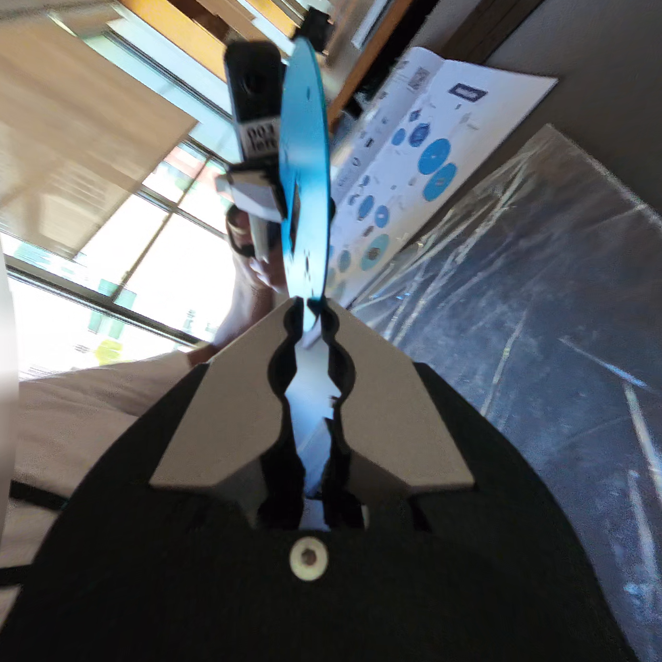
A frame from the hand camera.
**Question:** Say the depth of the white instruction sheet @ [452, 136]. A rough figure will do.
**Answer:** The white instruction sheet @ [452, 136] sits 29 cm from the camera.

**Question:** If I'm looking through this camera, how far away is pixel [179, 174]? A rough figure will do.
**Answer:** The camera is separated from pixel [179, 174] by 298 cm.

**Question:** What is the distance between the camera and pixel [521, 202]? A rough figure will do.
**Answer:** The depth of pixel [521, 202] is 20 cm.

